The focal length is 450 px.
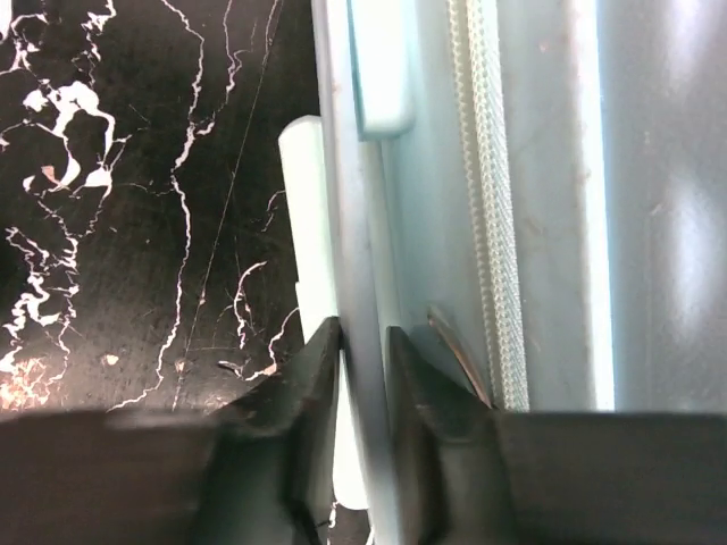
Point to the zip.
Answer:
(487, 204)

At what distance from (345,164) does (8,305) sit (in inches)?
5.82

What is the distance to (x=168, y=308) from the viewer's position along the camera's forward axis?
0.616ft

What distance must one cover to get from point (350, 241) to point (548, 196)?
0.055m

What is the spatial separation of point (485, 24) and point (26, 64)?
0.553ft

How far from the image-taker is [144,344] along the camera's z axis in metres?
0.187

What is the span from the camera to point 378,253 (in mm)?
143

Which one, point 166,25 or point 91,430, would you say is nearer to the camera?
point 91,430

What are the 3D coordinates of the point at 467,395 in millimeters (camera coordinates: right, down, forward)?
(19, 23, 86)

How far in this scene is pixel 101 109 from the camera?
0.171 meters

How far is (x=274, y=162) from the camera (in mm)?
192

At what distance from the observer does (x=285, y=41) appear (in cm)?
18.6

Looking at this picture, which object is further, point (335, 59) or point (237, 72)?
point (237, 72)

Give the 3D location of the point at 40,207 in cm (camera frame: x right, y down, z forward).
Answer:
(-12.6, -2.7, 17.0)

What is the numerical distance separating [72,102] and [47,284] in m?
0.071

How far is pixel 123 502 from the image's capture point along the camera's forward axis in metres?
0.030

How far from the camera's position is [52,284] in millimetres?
174

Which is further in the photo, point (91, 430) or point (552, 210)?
point (552, 210)
